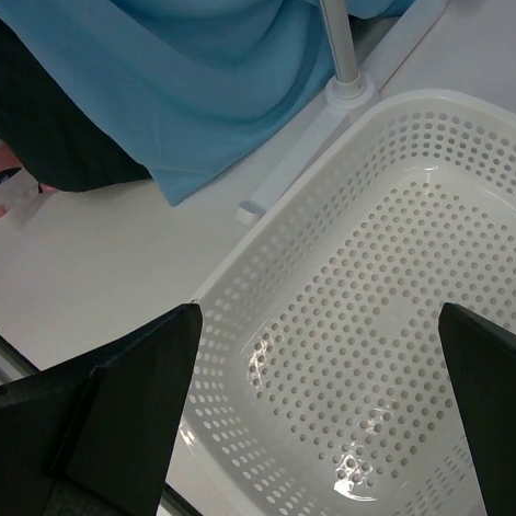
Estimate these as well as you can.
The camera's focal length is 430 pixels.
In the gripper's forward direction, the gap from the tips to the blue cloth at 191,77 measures 28 centimetres.
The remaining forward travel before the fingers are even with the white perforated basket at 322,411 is 6 centimetres.
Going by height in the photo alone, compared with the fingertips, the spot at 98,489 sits lower.
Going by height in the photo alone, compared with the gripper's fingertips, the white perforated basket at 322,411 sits lower.
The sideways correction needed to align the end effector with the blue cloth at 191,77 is 11 centimetres left.
